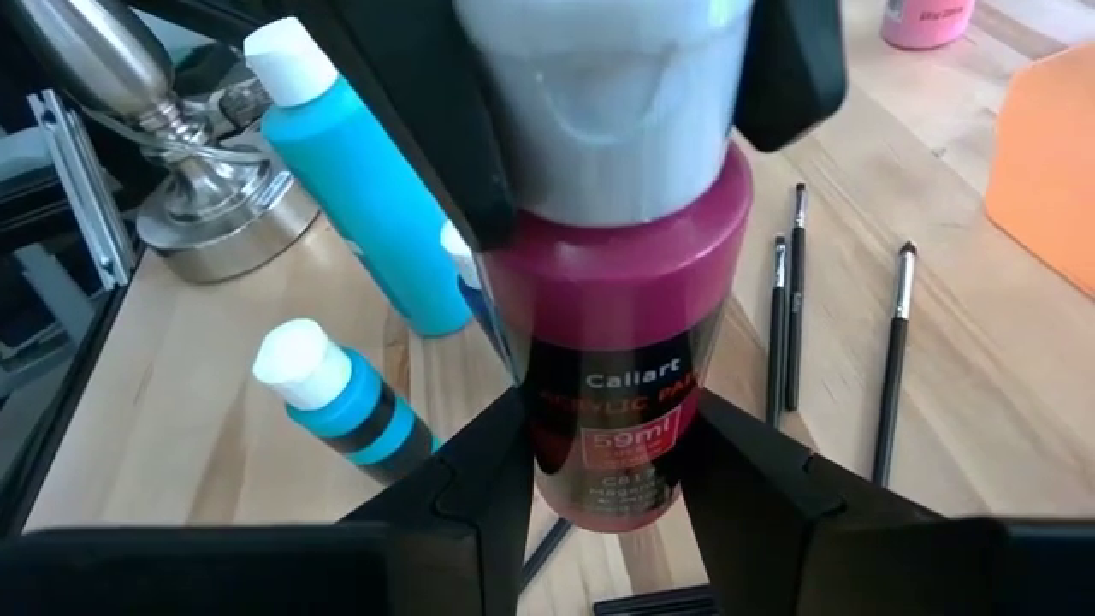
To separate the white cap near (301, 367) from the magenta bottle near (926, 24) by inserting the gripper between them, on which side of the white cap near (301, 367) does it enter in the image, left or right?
right
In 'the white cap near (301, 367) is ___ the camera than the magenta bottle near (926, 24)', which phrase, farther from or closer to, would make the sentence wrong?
farther from
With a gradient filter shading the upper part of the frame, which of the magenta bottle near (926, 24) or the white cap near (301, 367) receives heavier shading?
the magenta bottle
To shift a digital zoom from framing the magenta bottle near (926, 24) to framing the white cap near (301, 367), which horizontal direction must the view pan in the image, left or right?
left
